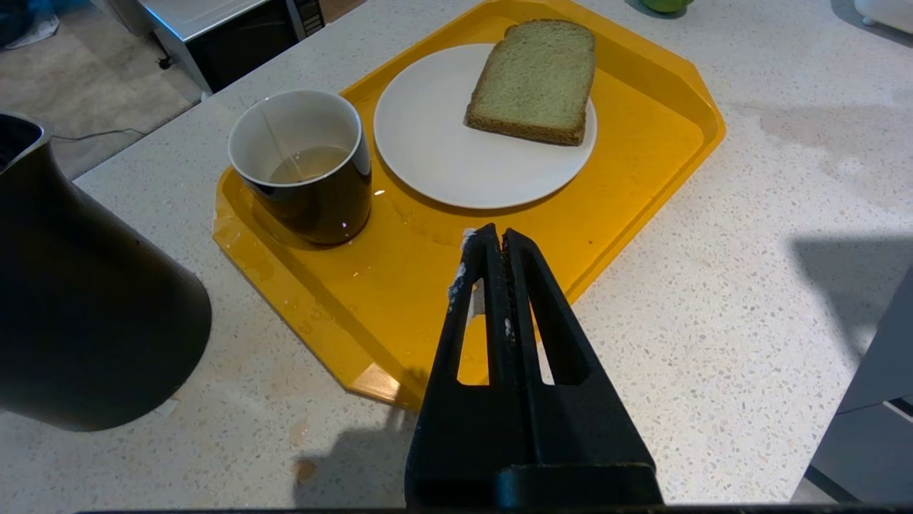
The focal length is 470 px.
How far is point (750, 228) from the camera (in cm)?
38.6
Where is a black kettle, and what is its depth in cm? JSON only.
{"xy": [105, 313], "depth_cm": 25.9}
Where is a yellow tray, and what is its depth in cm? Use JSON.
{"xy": [356, 293], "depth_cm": 35.9}
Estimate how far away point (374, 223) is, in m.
0.389
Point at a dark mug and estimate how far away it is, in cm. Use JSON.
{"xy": [299, 158], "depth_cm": 36.2}
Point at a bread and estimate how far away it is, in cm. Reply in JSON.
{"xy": [528, 104], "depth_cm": 41.6}
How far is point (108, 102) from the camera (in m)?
1.622
